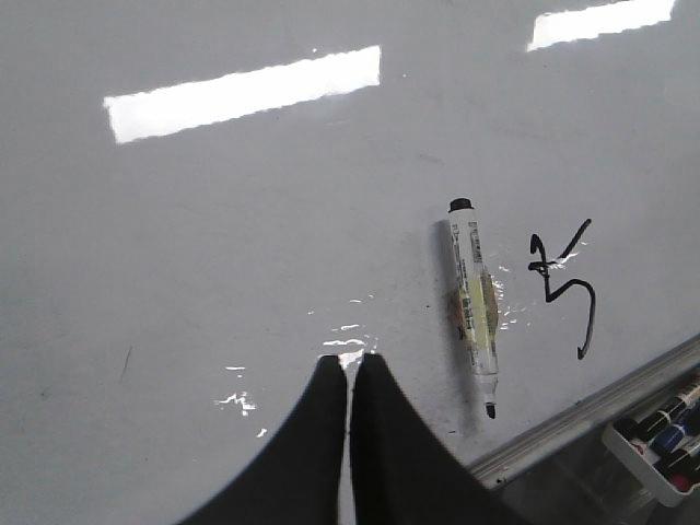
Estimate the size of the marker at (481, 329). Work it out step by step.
Physical span: about 12.7 cm
Edge pixels: (458, 200), (495, 401)
Span in pixels = sqrt((495 - 458)^2 + (401 - 200)^2) = 204 px
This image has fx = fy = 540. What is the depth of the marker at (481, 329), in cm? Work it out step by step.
Distance = focal length * physical span / span in pixels = 540 * 12.7 / 204 = 33.6 cm
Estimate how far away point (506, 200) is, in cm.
37.6
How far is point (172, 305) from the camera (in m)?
0.284
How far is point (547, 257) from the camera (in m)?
0.379
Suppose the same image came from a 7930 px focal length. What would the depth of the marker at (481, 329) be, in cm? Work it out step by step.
Distance = focal length * physical span / span in pixels = 7930 * 12.7 / 204 = 493.7 cm
